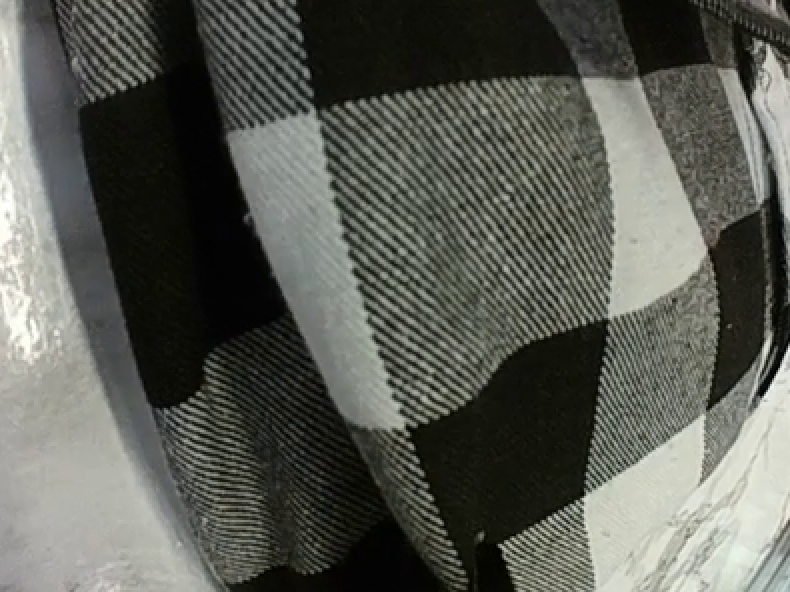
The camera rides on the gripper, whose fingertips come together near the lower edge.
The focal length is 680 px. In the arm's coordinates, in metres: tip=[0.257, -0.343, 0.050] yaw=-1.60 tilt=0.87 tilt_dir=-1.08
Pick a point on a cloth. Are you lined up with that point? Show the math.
Cloth: pixel (463, 179)
Going straight down, the gripper lands at: (306, 490)
Offset right in the image ≈ -0.009 m (measured parallel to the ground, though from here the point appears right of the landing spot)
Offset up in the image ≈ 0.059 m
Image right, in the arm's axes = (cos(yaw), sin(yaw)) = (cos(-1.60), sin(-1.60)) = (-0.029, -1.000)
Image up, in the arm's axes = (-sin(yaw), cos(yaw)) = (1.000, -0.029)
Move = offset right × image right + offset up × image up = -0.009 × (-0.029, -1.000) + 0.059 × (1.000, -0.029) = (0.059, 0.007) m
Target = tip + move = (0.257, -0.343) + (0.059, 0.007) = (0.316, -0.336) m
Length of the move = √(0.059² + 0.007²) = 0.059 m
Lined up (within 0.02 m)? 0.059 ≥ 0.02, so no
